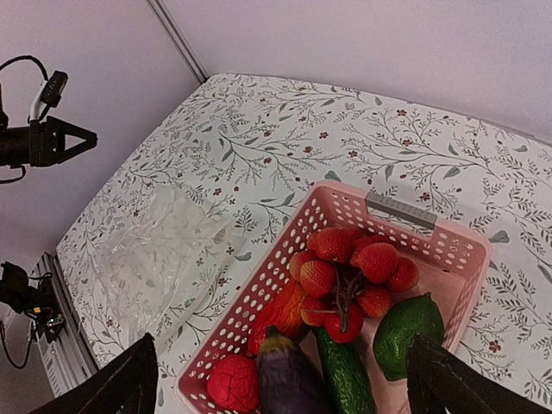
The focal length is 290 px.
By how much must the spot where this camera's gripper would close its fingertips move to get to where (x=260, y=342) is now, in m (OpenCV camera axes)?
(-0.020, 0.095, 0.199)

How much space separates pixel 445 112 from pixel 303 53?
0.315 meters

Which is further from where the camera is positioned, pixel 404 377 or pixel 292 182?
pixel 292 182

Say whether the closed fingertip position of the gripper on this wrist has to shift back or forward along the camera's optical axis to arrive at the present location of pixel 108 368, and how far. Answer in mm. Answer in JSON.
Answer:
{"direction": "back", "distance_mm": 25}

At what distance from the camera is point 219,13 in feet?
1.950

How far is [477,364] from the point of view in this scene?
0.230m

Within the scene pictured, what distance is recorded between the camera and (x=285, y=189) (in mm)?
463

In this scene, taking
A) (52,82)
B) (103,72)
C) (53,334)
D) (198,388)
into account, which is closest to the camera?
(198,388)

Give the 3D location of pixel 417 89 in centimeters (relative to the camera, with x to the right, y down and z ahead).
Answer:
(25.0, -20.8, 45.9)

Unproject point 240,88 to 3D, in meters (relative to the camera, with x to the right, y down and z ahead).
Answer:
(-0.096, -0.301, 0.714)

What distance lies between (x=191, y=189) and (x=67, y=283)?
384 millimetres

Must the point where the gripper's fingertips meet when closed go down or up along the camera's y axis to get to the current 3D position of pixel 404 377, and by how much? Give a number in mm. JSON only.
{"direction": "down", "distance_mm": 110}

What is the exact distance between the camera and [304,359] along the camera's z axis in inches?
10.13

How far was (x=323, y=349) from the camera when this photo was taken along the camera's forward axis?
0.904 feet

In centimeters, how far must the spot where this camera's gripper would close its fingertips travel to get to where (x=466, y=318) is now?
19.3

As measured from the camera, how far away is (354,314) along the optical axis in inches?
9.86

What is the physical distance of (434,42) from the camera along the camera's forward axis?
0.363 m

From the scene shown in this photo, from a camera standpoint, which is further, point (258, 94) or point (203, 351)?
point (258, 94)

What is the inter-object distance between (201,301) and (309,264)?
20.2 cm

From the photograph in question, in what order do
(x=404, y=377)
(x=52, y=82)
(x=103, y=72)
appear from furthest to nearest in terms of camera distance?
1. (x=103, y=72)
2. (x=52, y=82)
3. (x=404, y=377)

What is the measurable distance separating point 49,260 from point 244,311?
27.64 inches

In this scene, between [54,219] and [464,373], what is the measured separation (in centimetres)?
91.4

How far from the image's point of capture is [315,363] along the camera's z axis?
29.6 cm

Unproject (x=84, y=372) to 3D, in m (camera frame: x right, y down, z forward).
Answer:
(-0.352, 0.303, 0.395)

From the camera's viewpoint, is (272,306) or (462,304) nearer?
(462,304)

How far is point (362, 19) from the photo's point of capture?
413 millimetres

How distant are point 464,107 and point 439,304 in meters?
0.339
